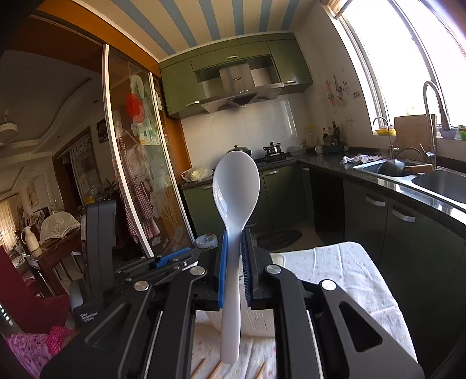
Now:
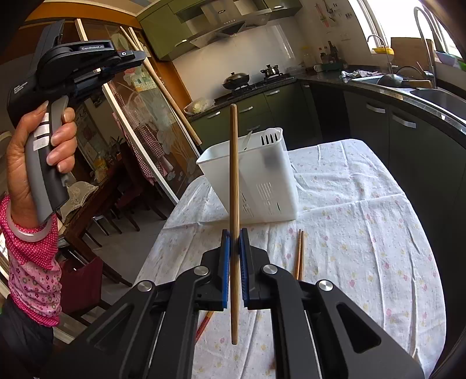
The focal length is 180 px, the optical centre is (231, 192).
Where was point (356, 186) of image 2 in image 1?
hidden
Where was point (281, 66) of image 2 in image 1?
[283, 145]
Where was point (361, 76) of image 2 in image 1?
[362, 162]
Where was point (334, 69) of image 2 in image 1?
[334, 152]
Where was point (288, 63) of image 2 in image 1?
[290, 142]
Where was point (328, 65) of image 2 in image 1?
[330, 147]
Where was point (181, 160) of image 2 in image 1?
[169, 226]
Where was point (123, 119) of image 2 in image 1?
[120, 170]
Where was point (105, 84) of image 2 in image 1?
[111, 127]
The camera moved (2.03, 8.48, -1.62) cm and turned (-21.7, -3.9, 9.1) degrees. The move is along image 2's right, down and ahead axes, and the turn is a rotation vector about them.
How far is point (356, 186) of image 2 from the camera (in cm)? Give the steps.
Match in image 1: hidden, so can't triangulate
Estimated depth: about 30.2 cm
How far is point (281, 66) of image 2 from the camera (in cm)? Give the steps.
Match in image 1: (283, 145)
Lens distortion: too large to triangulate
Estimated depth: about 181.1 cm
